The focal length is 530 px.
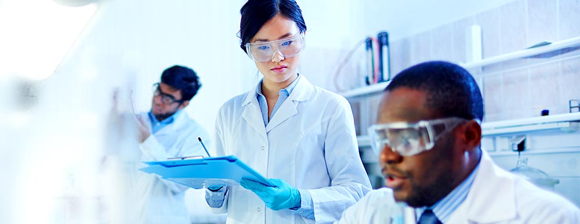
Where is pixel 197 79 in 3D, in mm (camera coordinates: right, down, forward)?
(-401, -140, 2287)

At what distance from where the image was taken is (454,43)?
258 cm

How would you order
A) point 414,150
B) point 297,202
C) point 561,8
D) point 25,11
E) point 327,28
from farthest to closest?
point 327,28
point 561,8
point 25,11
point 297,202
point 414,150

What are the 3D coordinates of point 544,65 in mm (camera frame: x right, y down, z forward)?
(1037, -190, 2146)

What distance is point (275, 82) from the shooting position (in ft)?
5.07

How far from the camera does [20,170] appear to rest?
6.00ft

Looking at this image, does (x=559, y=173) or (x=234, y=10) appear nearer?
(x=559, y=173)

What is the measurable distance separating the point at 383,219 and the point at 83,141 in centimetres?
123

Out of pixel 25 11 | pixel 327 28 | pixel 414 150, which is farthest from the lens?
pixel 327 28

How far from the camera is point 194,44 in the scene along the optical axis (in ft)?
7.57

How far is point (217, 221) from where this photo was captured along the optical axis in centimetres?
232

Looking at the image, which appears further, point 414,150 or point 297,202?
point 297,202

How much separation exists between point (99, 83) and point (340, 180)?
100cm

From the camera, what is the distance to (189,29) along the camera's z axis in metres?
2.29

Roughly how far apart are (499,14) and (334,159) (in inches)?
52.1

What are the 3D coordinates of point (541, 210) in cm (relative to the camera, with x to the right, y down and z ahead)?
(43, 17, 91)

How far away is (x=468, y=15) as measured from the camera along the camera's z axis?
250cm

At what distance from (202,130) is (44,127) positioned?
574mm

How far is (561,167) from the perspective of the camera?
199cm

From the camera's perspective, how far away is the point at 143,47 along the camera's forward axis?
6.66 feet

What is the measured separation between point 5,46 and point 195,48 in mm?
775

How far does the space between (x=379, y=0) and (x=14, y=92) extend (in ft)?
6.43

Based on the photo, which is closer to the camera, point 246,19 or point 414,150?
point 414,150
